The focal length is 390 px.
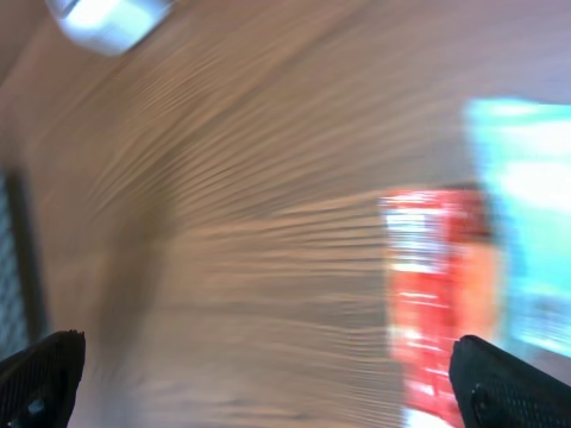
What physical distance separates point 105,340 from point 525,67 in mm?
555

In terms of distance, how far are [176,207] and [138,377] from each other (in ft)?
0.78

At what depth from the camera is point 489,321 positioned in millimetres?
192

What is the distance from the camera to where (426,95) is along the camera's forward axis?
8.91 inches

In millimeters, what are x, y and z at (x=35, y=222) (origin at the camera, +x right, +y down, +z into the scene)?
(-451, 16, 672)

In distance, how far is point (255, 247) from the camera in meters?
0.33

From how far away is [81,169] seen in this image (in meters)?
0.53

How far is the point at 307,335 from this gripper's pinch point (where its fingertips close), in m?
0.21

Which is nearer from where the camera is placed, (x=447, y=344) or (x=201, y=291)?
(x=447, y=344)

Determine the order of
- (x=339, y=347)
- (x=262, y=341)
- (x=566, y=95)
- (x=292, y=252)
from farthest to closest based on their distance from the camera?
(x=262, y=341), (x=292, y=252), (x=339, y=347), (x=566, y=95)

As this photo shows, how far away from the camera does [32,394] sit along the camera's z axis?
0.07 metres

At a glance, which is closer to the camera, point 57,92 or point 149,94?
point 149,94

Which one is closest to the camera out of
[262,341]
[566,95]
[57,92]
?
[566,95]

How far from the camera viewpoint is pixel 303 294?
0.30 metres

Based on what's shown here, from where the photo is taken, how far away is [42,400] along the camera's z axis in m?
0.08

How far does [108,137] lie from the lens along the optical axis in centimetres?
47.2

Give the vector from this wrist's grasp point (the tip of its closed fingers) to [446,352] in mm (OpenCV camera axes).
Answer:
(86, 36, 105)

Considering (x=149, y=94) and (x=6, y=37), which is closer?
(x=149, y=94)

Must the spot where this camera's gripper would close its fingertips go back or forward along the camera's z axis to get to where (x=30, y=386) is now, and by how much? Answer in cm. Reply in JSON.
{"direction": "back", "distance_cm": 2.2}

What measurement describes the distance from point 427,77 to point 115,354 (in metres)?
0.50

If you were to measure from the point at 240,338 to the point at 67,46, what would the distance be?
477mm

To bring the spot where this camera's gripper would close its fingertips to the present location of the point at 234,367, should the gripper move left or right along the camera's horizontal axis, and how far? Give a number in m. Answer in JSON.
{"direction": "left", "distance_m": 0.043}

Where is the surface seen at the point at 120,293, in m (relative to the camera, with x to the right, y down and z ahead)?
(-0.211, 0.102, 0.485)

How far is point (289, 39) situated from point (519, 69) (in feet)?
0.51

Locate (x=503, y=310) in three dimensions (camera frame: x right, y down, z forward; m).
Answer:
(0.106, 0.047, 0.190)

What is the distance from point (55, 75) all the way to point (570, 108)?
0.63 metres

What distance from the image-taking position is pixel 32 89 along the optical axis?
628mm
